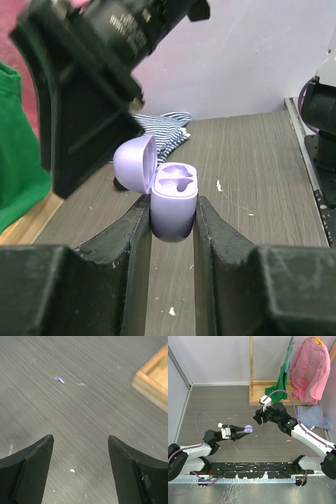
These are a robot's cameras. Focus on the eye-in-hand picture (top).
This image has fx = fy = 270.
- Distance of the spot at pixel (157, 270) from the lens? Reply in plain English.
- Maybe 0.378 metres.
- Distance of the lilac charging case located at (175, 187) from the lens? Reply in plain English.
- Maybe 0.124 metres.
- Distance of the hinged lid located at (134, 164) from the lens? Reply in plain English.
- Maybe 0.117 metres.
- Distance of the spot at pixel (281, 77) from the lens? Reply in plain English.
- Maybe 0.688 metres.
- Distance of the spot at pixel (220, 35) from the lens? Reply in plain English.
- Maybe 0.662 metres.
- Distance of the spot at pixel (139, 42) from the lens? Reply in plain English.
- Maybe 0.209 metres.
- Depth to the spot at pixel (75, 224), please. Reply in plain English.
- 0.499 metres from the camera.
